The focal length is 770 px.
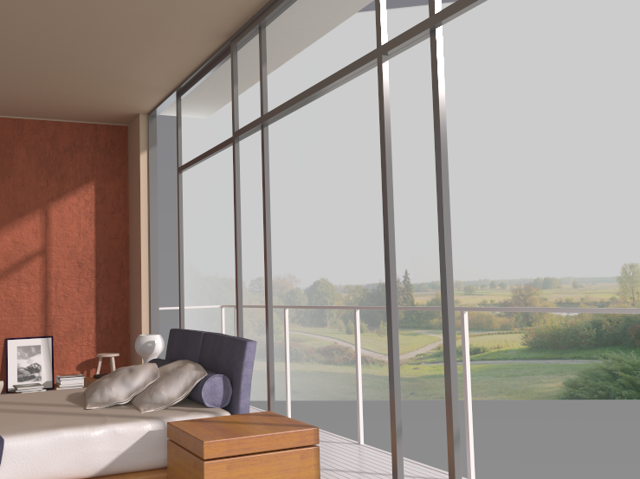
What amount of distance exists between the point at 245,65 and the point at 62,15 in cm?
170

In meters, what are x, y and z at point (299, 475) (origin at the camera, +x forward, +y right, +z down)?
(3.58, -0.10, 1.09)

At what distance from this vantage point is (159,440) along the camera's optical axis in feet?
13.2

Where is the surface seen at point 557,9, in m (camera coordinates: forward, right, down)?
(23.75, 7.45, -7.25)

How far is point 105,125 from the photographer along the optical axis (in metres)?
8.66

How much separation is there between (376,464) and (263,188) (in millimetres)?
2000

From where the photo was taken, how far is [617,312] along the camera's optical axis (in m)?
3.43

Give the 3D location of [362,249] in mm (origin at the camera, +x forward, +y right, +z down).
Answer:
(24819, 1377, 321)

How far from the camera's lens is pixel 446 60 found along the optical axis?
965 inches

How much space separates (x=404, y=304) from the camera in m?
24.4

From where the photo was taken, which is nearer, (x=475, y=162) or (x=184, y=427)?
(x=184, y=427)

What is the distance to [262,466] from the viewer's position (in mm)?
3507

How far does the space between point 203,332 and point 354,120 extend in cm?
2058

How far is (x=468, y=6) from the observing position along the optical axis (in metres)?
3.18

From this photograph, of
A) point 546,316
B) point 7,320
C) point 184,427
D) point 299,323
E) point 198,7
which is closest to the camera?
point 184,427

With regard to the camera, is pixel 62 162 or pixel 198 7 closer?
pixel 198 7

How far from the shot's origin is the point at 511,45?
24025 mm

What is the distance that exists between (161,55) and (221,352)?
2779 millimetres

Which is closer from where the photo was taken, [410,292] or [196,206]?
[410,292]

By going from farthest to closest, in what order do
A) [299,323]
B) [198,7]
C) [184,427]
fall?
1. [299,323]
2. [198,7]
3. [184,427]

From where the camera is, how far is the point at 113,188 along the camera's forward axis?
865cm

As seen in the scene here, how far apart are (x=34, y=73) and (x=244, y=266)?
19186mm

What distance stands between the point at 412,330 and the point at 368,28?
1001 cm
